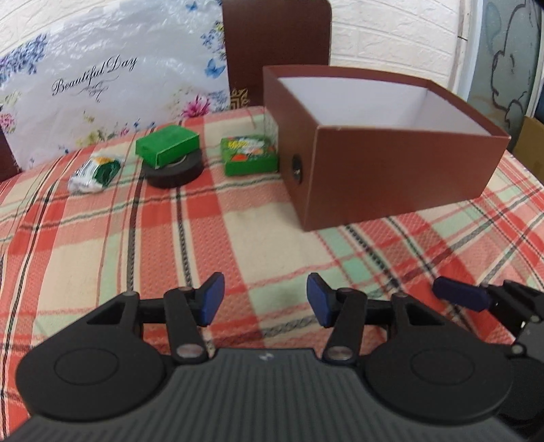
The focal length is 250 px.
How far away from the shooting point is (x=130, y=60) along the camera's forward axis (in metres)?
0.312

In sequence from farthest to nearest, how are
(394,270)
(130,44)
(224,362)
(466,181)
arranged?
(130,44), (466,181), (394,270), (224,362)

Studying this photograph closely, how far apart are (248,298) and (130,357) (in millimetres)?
126

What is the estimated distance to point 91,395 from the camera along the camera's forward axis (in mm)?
38

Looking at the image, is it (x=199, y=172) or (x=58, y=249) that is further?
(x=199, y=172)

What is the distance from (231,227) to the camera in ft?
0.735

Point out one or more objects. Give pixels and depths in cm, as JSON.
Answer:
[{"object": "plaid tablecloth", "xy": [258, 220], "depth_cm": 23.0}, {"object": "black tape roll", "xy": [173, 170], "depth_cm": 25.9}, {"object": "crumpled white-and-green packet", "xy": [95, 171], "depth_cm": 24.9}, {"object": "green printed box", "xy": [247, 155], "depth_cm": 27.2}, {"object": "plain green box", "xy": [167, 142], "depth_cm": 26.3}]

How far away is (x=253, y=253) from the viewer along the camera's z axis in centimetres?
20.4

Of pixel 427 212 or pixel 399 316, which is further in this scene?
pixel 427 212

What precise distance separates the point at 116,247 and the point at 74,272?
49 mm

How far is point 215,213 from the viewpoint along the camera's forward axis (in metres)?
0.236

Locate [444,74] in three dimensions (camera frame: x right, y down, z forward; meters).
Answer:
(0.546, -0.442, 0.526)

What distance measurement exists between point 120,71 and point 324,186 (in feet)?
1.257

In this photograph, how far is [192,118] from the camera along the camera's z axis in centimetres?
38.8

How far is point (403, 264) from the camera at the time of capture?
0.628 feet

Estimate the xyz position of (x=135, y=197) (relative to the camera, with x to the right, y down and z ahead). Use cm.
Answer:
(-14.2, -2.6, 25.4)

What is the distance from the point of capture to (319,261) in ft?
0.649

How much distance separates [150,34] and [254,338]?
440mm
